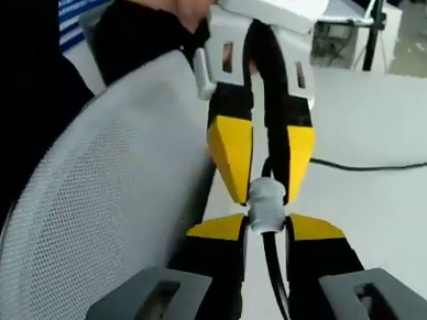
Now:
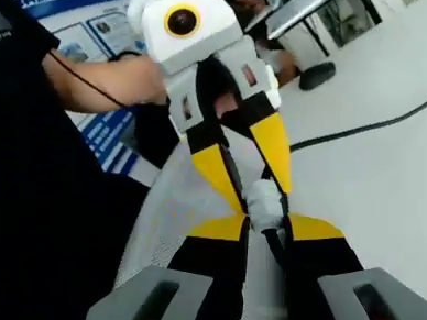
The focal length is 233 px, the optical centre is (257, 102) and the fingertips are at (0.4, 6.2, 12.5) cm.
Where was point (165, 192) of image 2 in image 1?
[112, 107]
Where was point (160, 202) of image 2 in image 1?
[102, 115]
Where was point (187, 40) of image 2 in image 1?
out of view
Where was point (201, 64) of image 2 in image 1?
[256, 24]
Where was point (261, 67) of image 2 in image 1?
[309, 74]
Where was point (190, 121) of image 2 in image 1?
[228, 76]
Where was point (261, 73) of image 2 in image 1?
[309, 79]
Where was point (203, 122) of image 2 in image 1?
[242, 87]
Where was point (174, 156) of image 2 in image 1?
[135, 75]
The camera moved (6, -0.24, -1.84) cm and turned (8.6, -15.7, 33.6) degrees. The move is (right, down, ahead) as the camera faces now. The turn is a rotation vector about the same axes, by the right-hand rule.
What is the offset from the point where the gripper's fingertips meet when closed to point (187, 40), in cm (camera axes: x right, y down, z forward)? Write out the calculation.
Same point in image 1: out of view, so can't triangulate
Depth by eye ≈ 15.2 cm
Right of the camera ≈ -4.9 cm
Down from the camera ≈ -4.3 cm
From the fingertips = (right, down, depth) - fingertips = (-4.9, -4.3, 15.2) - (0.4, 6.2, 12.5) = (-5.3, -10.5, 2.7) cm
Between the fingers? no
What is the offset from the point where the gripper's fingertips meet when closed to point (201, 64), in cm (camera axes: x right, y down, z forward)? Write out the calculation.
Same point in image 1: (256, 24)
Lens distortion: small
Corrected for the turn = (256, 24) rotated by (-8.6, 15.7, -33.6) degrees = (284, 54)
Shift in x = 284 - 201 = 83 px
Pixels from centre = 284 - 257 = 27 px
Depth = (focal length · move right - pixels from centre · move ahead) / shift = (233 · 6 - 27 · (-1.84)) / 83 = (1398 - (-49.68)) / 83 = 1447.68 / 83 = 17.4 cm
Right of the camera ≈ -4.3 cm
Down from the camera ≈ -3.0 cm
From the fingertips = (right, down, depth) - fingertips = (-4.3, -3.0, 17.4) - (0.4, 6.2, 12.5) = (-4.7, -9.2, 4.9) cm
Between the fingers? no
